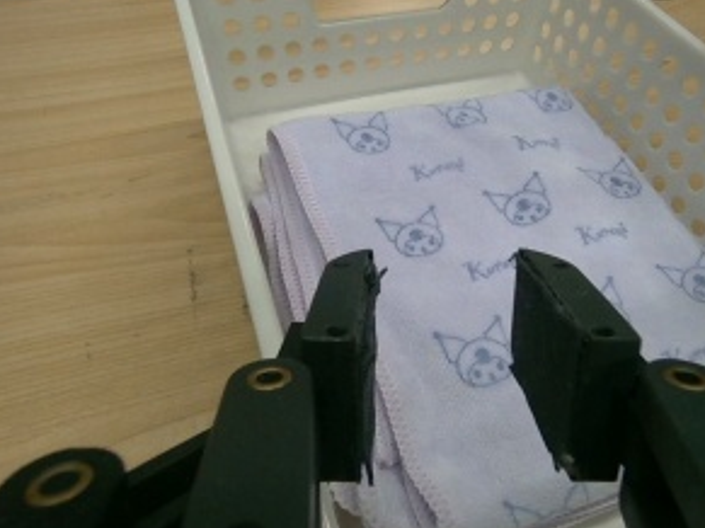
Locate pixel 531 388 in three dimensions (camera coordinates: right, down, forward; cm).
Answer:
(3.2, 2.3, 9.2)

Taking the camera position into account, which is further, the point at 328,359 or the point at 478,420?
the point at 478,420

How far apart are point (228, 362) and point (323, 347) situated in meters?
0.145

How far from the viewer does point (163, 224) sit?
0.254 meters

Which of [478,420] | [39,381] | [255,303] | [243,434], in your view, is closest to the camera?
[243,434]

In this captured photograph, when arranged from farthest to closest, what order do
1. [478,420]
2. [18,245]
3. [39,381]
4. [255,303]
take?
[18,245], [39,381], [478,420], [255,303]

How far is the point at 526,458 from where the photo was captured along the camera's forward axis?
0.539 feet

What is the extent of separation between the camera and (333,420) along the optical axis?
0.255 ft

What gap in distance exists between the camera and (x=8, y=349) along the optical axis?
215 mm

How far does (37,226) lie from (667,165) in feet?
0.976

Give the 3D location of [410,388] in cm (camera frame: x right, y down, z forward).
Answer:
(2.0, 4.2, 17.7)

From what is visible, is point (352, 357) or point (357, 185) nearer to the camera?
point (352, 357)

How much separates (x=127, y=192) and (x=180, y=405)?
0.119 metres

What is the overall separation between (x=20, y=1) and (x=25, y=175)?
0.184 metres

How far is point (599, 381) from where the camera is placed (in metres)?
0.073

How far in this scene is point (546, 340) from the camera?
0.086 meters

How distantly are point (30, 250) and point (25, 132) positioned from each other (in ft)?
0.284

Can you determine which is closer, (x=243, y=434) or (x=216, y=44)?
(x=243, y=434)

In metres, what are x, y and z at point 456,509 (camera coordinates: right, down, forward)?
(0.031, 0.074, 0.156)

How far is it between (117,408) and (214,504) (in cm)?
16.8

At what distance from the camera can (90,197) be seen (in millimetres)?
264

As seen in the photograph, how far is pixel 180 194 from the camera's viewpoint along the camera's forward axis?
26.5cm

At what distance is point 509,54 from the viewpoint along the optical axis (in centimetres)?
32.5
